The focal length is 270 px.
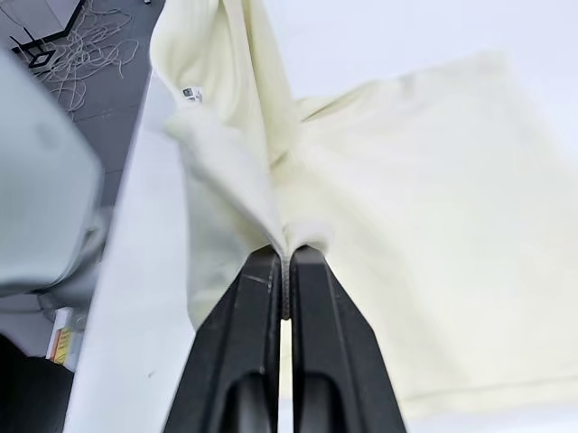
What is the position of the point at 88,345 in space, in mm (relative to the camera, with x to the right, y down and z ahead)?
(-163, 94, 224)

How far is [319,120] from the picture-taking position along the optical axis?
0.279 metres

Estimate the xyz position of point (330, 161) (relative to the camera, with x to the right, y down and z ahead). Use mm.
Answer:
(37, -63, 248)

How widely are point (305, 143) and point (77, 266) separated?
0.753 feet

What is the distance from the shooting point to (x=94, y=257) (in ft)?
0.842

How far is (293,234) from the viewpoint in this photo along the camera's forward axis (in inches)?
3.62

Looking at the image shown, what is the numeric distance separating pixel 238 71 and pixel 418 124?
0.578ft

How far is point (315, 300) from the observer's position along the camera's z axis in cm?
6.5

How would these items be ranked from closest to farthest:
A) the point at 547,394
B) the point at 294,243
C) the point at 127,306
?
the point at 294,243, the point at 547,394, the point at 127,306

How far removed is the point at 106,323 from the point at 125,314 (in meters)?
0.018

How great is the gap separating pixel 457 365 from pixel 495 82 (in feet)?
0.855

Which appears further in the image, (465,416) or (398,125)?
(398,125)

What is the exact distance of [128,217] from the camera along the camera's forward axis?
0.279 meters

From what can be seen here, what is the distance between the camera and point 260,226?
0.088 m

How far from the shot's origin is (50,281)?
21.4 centimetres

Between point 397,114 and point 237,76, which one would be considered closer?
point 237,76

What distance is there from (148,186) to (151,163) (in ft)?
0.104

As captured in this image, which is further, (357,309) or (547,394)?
(547,394)

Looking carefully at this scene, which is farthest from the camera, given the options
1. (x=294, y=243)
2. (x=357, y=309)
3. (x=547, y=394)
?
(x=547, y=394)

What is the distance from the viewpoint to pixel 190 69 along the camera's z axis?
160mm

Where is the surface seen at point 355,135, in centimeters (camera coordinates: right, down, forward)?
(6.4, -9.2, 26.4)

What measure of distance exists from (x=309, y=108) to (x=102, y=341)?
0.941 ft

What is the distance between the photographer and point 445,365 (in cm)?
17.0
